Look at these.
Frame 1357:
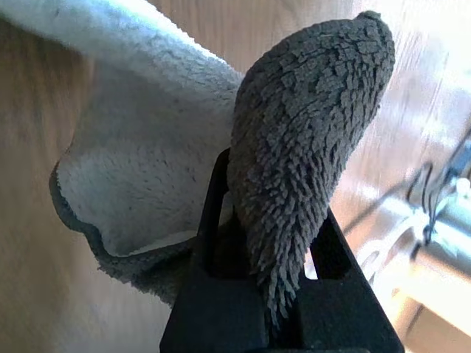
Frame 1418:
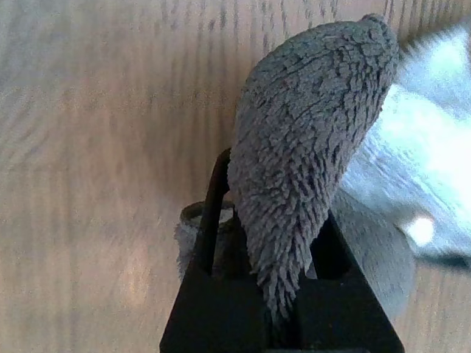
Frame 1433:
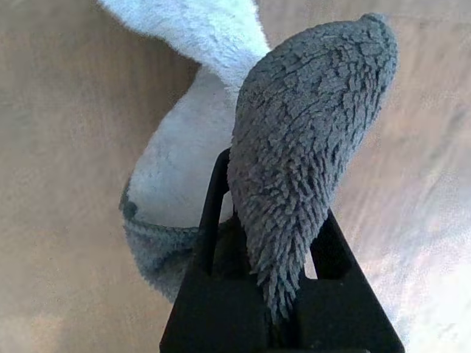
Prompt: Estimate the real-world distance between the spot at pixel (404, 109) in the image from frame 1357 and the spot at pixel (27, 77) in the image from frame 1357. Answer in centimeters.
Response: around 61.3 cm

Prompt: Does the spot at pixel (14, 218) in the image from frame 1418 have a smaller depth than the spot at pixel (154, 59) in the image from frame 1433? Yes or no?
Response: yes

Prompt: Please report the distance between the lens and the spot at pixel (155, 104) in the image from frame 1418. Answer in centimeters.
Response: around 16.3 cm

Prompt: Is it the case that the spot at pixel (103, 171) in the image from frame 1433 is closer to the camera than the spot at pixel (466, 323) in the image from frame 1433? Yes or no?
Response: yes

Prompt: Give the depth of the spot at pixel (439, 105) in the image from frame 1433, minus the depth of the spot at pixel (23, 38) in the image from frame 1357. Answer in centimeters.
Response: 13.2 cm

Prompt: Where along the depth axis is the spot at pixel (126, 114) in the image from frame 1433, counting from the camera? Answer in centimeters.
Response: around 24.3 cm

